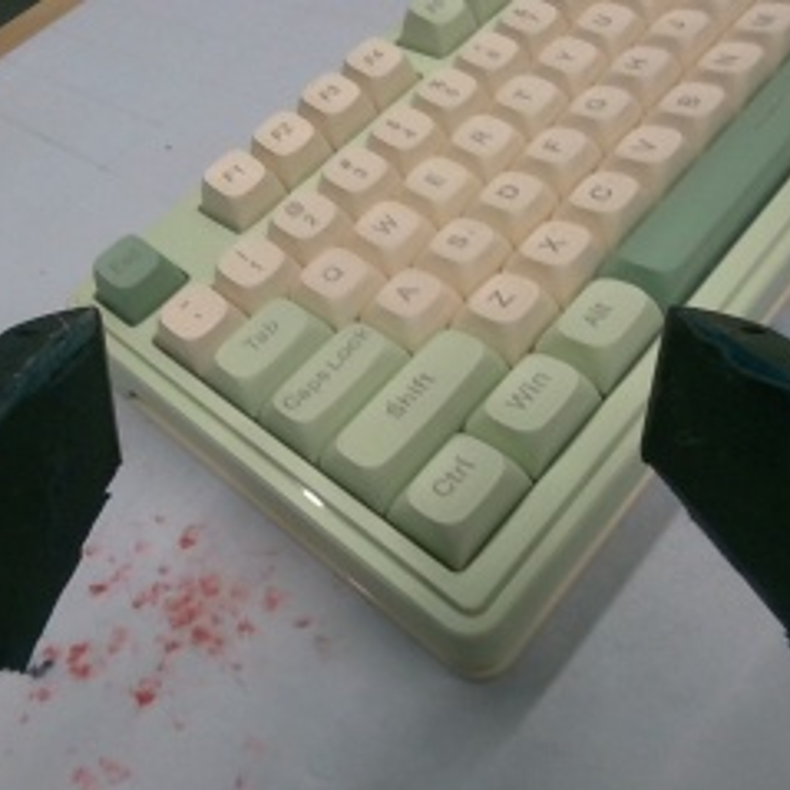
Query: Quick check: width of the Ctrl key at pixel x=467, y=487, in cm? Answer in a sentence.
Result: The Ctrl key at pixel x=467, y=487 has a width of 2.2 cm.
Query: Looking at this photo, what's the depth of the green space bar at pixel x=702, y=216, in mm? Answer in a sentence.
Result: Measured from the camera, the green space bar at pixel x=702, y=216 is 155 mm away.
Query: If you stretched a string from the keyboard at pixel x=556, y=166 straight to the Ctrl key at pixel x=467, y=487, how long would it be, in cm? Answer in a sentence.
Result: The distance separating the keyboard at pixel x=556, y=166 and the Ctrl key at pixel x=467, y=487 is roughly 8.8 cm.
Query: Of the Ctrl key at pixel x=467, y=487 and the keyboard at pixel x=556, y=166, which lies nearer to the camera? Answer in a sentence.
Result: Out of the Ctrl key at pixel x=467, y=487 and the keyboard at pixel x=556, y=166, closest to the camera is the Ctrl key.
